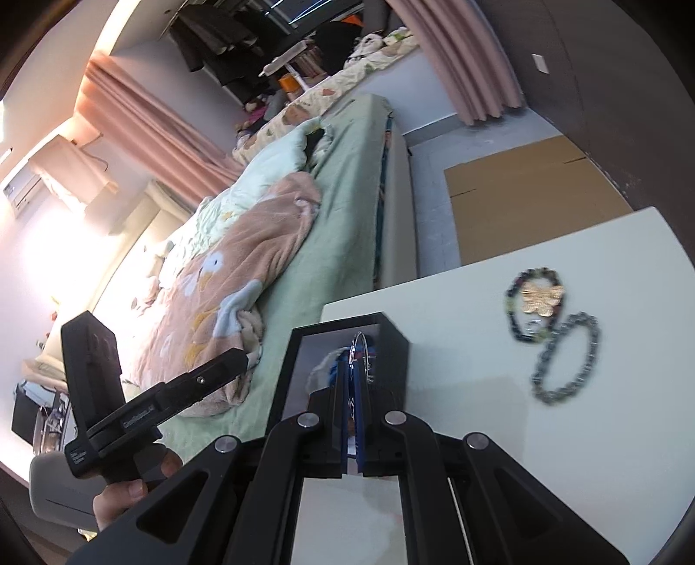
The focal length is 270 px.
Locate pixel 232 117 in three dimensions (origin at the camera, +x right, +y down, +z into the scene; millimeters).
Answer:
(-1071, -1669, 1894)

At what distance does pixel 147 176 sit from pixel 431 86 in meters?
2.524

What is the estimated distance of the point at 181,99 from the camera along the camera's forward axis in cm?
141.2

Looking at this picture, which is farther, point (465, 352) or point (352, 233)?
point (352, 233)

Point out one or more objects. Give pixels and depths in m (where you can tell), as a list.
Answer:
- dark beaded bracelet (512, 300)
- grey beaded bracelet (565, 360)
- white counter (499, 435): 0.157 m
- gold butterfly (541, 297): 0.187 m
- thin silver hoop (365, 345)
- box (392, 348): 0.218 m

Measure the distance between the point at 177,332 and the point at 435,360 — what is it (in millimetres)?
507

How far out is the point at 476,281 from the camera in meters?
0.243

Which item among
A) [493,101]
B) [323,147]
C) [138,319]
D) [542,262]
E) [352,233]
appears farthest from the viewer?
[138,319]

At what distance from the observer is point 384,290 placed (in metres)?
0.313

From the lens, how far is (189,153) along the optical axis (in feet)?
5.108

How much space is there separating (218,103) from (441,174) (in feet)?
6.962

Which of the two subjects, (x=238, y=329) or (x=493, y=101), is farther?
(x=493, y=101)

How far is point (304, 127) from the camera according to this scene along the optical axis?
0.832 m

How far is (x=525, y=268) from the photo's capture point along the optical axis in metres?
0.213

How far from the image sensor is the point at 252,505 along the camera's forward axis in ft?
0.145

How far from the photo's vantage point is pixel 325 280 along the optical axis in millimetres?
418

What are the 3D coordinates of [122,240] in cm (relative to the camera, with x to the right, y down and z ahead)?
(-190.7, -48.3, 162.1)

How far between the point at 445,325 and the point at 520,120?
1554mm
